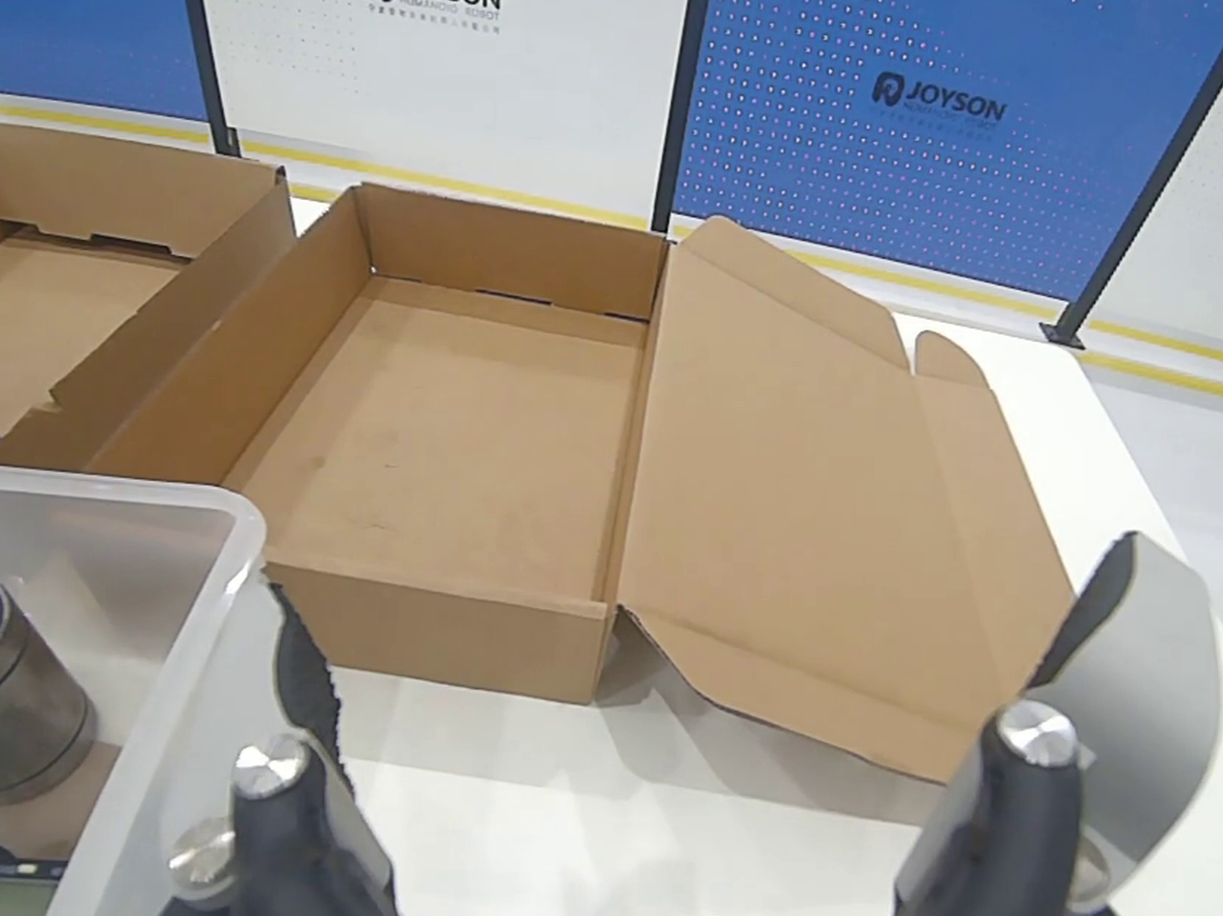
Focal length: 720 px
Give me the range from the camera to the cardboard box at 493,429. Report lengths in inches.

16.4 inches

